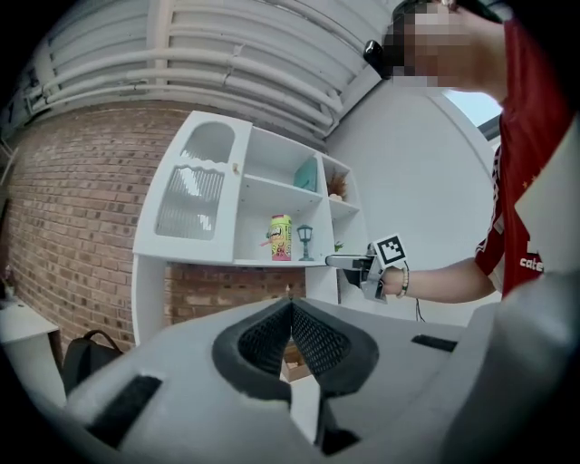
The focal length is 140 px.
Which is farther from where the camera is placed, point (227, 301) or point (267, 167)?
point (267, 167)

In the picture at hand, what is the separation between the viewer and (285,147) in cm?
69.8

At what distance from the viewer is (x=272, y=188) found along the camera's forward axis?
0.564m

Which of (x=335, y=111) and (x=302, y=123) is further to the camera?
(x=302, y=123)

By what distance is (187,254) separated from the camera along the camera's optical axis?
32.1cm

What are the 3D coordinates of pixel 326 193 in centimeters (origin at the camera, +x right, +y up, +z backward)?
(18.1, 19.3, -66.5)

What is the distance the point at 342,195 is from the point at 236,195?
2.250ft

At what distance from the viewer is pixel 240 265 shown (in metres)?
0.421

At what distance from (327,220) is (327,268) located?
0.220 meters

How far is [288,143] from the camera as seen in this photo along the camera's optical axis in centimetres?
67.4

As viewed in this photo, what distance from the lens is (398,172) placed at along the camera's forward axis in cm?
73.1

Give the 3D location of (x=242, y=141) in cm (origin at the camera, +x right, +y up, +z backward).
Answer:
(-20.2, 37.6, -49.5)

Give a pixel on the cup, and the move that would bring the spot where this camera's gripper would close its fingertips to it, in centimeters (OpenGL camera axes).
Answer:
(279, 238), offset (-4.9, 2.8, -37.8)

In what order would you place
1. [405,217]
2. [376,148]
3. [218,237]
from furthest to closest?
[376,148], [405,217], [218,237]

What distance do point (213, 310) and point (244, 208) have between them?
21.19 inches

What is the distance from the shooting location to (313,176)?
0.657m

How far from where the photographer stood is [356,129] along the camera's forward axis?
104.9 cm

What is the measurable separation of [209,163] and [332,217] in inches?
29.46
